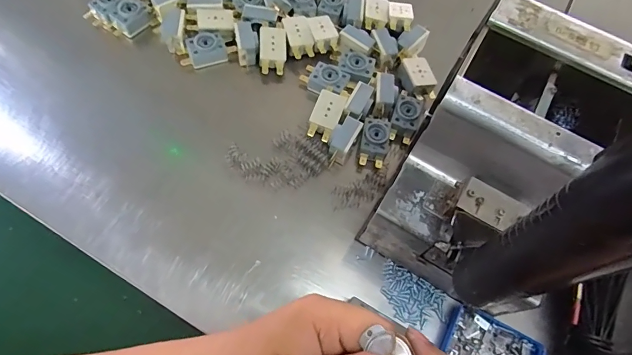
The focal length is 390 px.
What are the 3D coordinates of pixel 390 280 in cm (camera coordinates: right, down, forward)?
(6.3, 8.7, 32.7)

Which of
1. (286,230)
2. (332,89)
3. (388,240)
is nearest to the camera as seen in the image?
(388,240)

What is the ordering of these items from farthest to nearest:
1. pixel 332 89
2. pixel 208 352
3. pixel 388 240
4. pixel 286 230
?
pixel 332 89, pixel 286 230, pixel 388 240, pixel 208 352

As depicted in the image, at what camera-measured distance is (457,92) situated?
9.27 inches

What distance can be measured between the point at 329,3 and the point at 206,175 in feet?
0.794

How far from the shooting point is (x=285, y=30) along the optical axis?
0.413 meters

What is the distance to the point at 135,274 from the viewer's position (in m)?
0.316

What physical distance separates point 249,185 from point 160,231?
85 mm

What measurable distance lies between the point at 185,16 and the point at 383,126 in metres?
0.240

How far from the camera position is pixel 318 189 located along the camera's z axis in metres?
0.357

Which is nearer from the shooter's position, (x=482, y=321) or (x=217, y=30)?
(x=482, y=321)

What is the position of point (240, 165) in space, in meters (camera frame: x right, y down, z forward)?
(-0.069, -0.011, 0.356)

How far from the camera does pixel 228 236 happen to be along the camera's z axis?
0.333 m

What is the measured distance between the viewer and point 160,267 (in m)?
0.320

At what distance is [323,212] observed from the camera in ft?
1.148

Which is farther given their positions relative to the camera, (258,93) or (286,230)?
(258,93)

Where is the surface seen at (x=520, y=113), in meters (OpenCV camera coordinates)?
(0.122, -0.038, 0.233)

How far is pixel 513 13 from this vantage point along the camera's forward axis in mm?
269

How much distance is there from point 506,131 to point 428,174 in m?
0.068

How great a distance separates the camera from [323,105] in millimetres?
373

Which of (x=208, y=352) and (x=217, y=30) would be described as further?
(x=217, y=30)

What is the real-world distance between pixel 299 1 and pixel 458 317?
360 millimetres

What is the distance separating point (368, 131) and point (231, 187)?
138mm
